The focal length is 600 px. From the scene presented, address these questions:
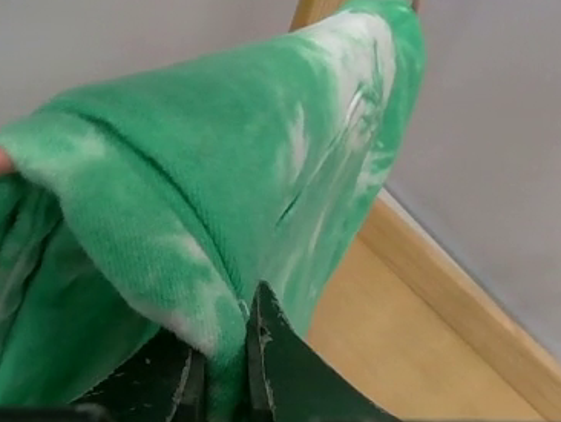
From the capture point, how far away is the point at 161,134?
116mm

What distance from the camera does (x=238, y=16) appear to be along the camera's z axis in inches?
24.23

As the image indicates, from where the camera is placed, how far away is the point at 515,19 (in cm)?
61.3

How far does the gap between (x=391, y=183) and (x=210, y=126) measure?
2.212ft

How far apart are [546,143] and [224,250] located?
0.58 meters

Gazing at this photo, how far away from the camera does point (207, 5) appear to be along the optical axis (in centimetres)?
58.0

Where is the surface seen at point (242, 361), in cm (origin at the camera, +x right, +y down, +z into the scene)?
(-0.6, 2.5, 9.8)

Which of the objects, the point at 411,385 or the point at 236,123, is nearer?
the point at 236,123

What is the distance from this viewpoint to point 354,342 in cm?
55.9

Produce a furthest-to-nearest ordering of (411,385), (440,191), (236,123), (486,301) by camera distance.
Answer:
(440,191), (486,301), (411,385), (236,123)

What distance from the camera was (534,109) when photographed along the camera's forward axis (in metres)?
0.62

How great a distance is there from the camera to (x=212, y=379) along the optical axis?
0.283 ft

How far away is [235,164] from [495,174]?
596 millimetres

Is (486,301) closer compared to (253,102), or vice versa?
(253,102)

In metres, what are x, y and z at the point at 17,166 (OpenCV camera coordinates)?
(-0.044, -0.007, 0.098)

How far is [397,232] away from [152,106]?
0.54m

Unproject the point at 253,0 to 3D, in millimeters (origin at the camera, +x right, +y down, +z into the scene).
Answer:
(-28, -214, 612)

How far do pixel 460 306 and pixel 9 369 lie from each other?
1.772ft

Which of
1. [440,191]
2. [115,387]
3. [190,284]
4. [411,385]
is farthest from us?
[440,191]

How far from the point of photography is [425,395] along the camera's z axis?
543 mm

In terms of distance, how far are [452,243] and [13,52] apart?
1.722ft

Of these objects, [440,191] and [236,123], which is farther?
[440,191]

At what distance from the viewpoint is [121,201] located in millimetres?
102
